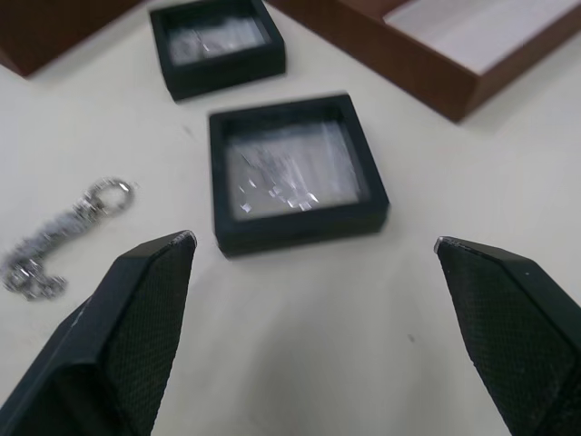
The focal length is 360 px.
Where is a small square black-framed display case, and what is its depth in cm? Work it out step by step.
Position in the image: (260, 59)
Opposite edges: (159, 57), (276, 27)
Apparent size = sqrt((276 - 159)**2 + (57 - 27)**2) = 121 px
Real size ~ 6.5 cm
Depth = focal length * real size / apparent size = 360 * 6.5 / 121 = 19.3 cm
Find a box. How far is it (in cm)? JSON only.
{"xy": [418, 52], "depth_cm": 16.7}
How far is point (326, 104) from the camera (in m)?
0.161
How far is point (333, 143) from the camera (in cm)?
16.4
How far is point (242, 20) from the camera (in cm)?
21.6
